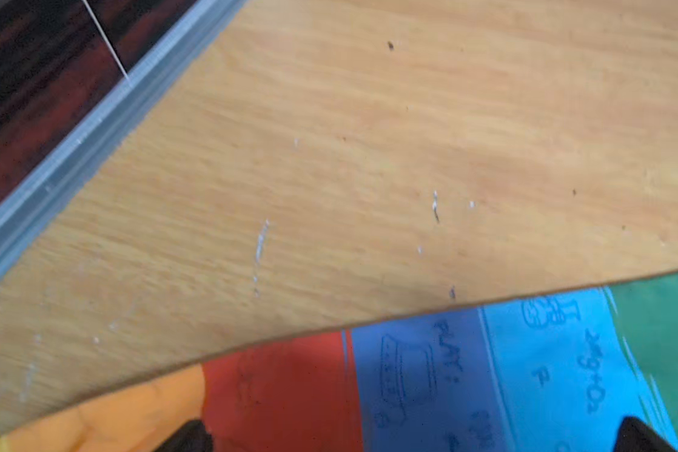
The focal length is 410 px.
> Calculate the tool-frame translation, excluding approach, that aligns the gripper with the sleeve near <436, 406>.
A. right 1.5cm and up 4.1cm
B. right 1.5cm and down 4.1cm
B
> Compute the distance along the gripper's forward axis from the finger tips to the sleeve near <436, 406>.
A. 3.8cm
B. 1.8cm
A
